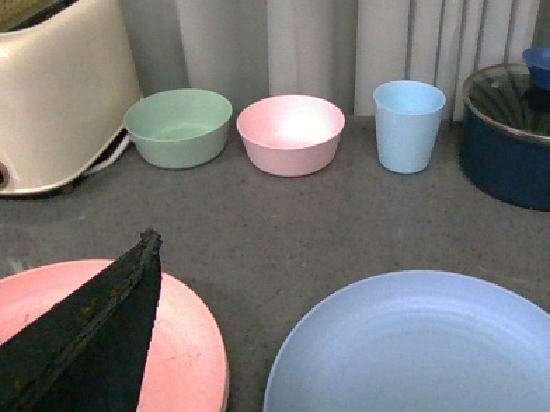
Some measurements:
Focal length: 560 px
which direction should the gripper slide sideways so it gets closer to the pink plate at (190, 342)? left
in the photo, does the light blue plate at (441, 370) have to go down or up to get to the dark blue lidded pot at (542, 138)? up
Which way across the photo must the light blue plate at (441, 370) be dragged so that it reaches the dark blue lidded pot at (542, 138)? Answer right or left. right
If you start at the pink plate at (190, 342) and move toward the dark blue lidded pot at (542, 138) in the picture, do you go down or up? up
